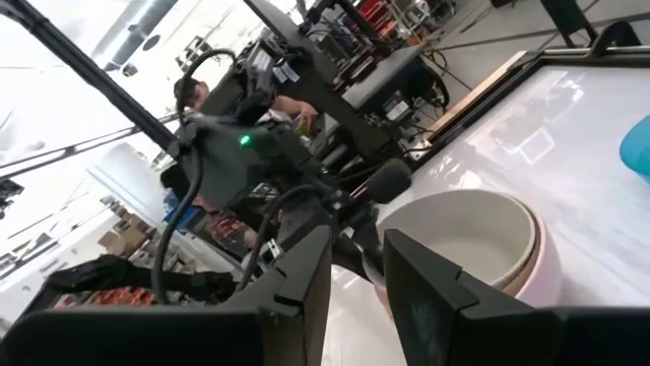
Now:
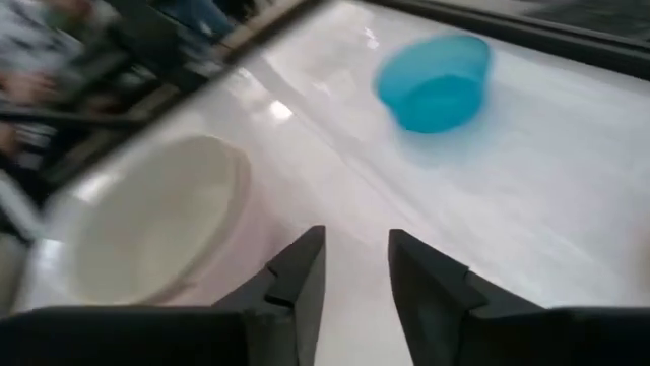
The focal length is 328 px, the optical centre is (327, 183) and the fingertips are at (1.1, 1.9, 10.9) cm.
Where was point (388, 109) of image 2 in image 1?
[641, 176]
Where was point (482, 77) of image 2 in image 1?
out of view
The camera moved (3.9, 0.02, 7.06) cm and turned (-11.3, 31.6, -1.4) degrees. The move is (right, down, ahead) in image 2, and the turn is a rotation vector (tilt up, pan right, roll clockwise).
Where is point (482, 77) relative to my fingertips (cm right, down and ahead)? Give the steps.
Match in image 1: out of view, so can't triangulate
Estimated depth ≈ 30.1 cm
Right of the camera ≈ 14.4 cm
Down from the camera ≈ -9.8 cm
From the fingertips = (right, down, depth) - fingertips = (14.4, -9.8, 30.1) - (1.1, 1.9, 10.9) = (13.3, -11.7, 19.2) cm
Between the fingers? no
